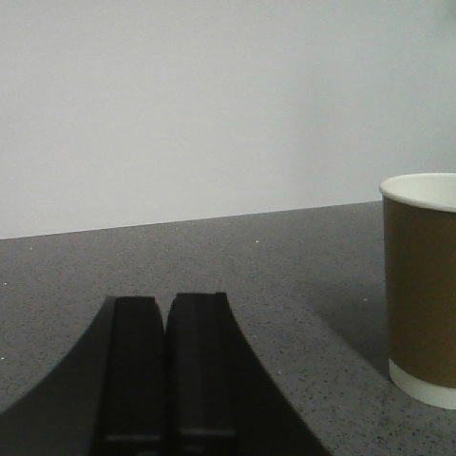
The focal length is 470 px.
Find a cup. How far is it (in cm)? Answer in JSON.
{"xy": [434, 286], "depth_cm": 27.4}
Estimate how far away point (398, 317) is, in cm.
30.5
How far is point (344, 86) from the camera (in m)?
0.696
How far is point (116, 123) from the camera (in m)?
0.658
